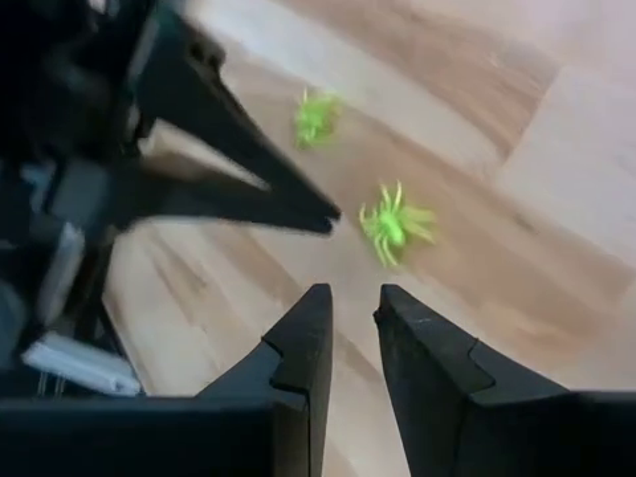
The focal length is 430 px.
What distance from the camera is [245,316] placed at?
25.0cm

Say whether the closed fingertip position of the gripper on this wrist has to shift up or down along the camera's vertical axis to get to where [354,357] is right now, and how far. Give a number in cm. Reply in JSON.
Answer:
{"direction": "down", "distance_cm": 3.4}

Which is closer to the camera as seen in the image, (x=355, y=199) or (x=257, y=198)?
(x=257, y=198)

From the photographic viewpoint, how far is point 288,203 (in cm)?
15.2

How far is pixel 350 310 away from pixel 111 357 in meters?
0.271

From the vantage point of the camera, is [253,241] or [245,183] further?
[253,241]

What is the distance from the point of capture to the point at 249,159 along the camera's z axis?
0.144 m

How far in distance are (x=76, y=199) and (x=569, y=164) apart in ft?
0.492

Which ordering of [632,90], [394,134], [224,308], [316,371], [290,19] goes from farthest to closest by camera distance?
[224,308]
[290,19]
[394,134]
[632,90]
[316,371]

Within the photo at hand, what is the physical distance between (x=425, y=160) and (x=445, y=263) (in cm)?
3.9

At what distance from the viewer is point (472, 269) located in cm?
15.1

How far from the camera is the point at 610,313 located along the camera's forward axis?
0.396 ft

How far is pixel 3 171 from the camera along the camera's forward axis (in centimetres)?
12.7

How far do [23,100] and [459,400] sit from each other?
0.133 m

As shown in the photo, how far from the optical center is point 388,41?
17.5cm

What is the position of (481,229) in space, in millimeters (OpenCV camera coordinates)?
(56, -3, 148)

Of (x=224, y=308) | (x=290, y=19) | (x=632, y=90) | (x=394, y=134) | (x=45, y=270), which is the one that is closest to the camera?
(x=632, y=90)

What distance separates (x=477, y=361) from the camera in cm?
6.9

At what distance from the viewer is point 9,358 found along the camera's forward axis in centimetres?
14.3

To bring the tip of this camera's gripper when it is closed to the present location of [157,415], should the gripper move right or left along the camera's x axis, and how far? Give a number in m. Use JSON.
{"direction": "left", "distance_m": 0.025}

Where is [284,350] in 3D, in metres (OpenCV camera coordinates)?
(-0.006, 0.018, 0.072)

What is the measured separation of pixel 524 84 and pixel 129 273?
0.344 metres

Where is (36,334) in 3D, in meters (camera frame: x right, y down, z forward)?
(-0.095, 0.032, 0.146)

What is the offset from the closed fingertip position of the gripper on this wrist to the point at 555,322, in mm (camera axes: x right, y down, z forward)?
(61, 7, 22)

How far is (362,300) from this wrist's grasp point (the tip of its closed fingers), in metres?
0.078

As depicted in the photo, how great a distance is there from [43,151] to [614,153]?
0.539ft
